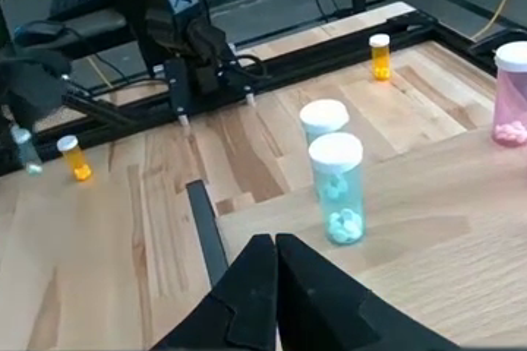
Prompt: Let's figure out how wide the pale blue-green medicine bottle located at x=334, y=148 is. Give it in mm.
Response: Just about 23 millimetres.

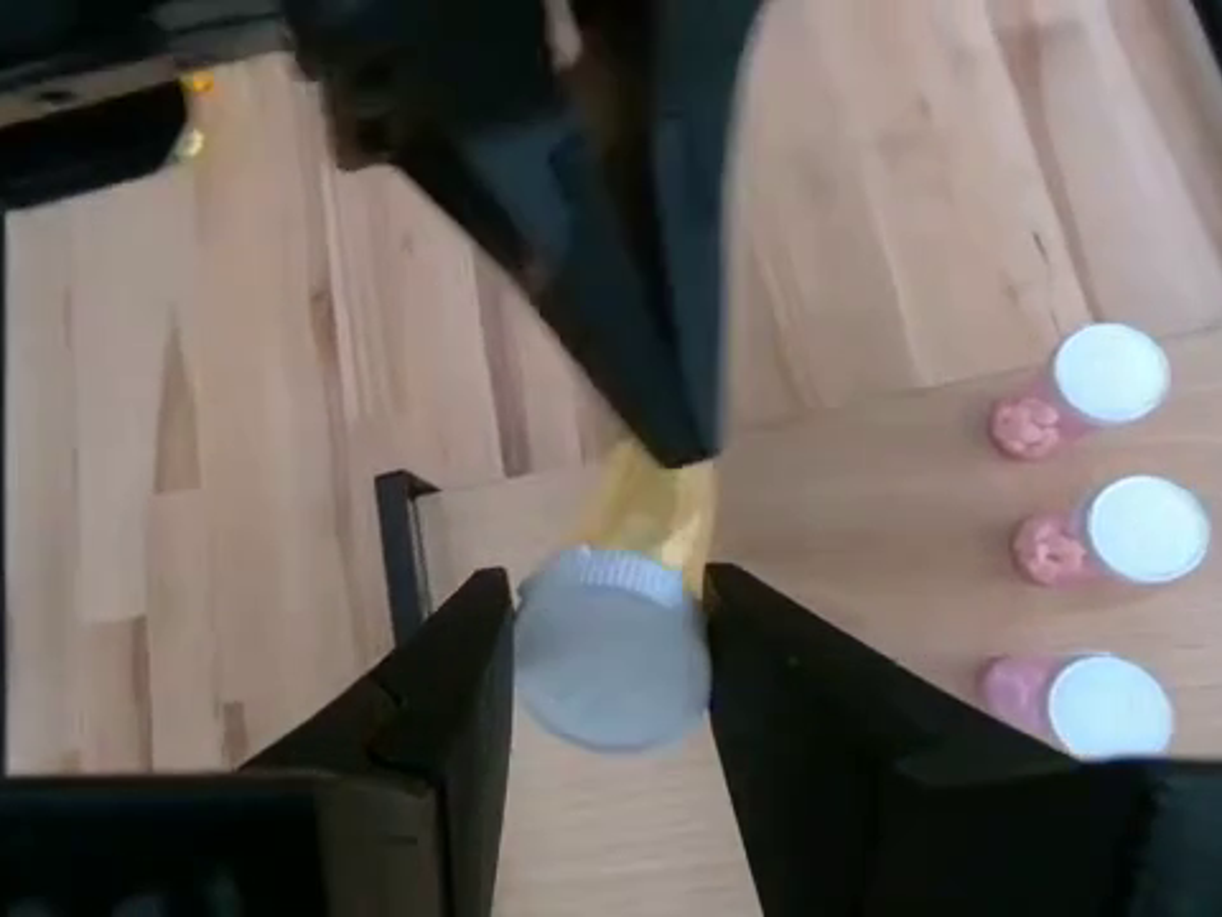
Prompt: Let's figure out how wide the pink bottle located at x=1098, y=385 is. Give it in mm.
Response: Just about 23 millimetres.

